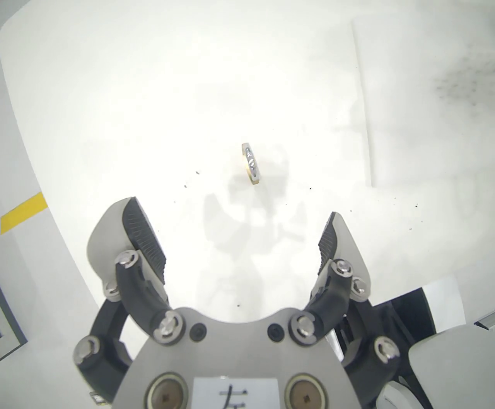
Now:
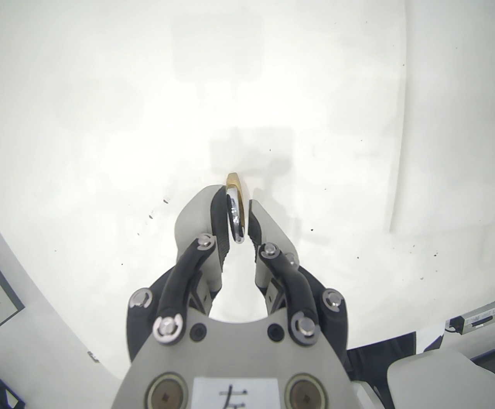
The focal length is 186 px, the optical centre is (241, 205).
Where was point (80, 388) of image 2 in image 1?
out of view
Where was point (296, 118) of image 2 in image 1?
[289, 106]
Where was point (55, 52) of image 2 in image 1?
[124, 73]
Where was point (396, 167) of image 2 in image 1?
[365, 135]
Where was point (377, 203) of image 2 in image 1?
[357, 163]
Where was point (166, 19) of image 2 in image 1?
[202, 52]
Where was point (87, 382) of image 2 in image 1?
out of view
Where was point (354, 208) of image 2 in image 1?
[340, 168]
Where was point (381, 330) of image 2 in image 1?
[387, 286]
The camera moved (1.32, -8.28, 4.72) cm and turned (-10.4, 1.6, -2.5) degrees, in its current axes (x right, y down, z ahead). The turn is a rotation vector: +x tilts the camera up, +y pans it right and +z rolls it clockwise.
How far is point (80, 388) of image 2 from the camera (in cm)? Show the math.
In image 1: out of view, so can't triangulate
Depth ≈ 165.6 cm
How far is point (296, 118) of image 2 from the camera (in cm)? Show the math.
In image 1: (289, 106)
Lens distortion: small
Without the rotation = (289, 106) rotated by (10.4, -1.6, 2.5) degrees = (295, 61)
Shift in y = 61 - 118 = -57 px
Pixels from centre = 61 - 205 = -144 px
Depth = (focal length * move down - pixels from centre * move ahead) / shift = (186 * (-8.28) - (-144) * 4.72) / (-57) = (-1540.08 - (-679.68)) / (-57) = -860.4 / (-57) = 15.1 cm
